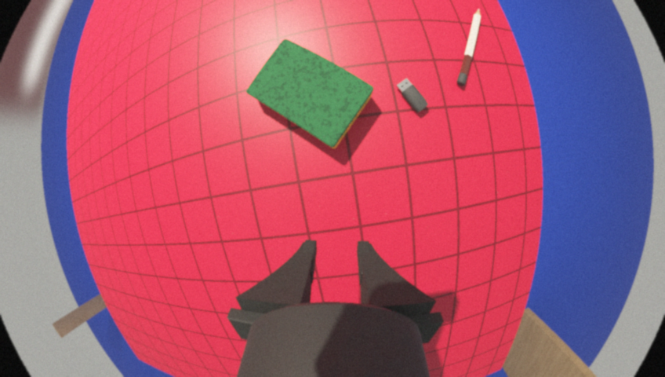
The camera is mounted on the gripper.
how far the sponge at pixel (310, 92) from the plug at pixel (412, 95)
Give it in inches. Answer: Close to 3.9 inches.
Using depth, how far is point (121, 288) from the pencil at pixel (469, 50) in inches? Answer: Around 28.4 inches.
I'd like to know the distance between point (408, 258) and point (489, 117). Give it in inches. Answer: Close to 7.4 inches.
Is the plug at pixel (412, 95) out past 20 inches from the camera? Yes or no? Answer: no
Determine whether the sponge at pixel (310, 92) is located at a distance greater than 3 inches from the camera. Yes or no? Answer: yes
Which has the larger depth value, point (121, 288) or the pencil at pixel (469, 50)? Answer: Point (121, 288) lies farther out.
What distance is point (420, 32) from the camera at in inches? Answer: Approximately 7.6 inches.
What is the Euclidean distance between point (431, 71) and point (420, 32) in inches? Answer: 2.0 inches
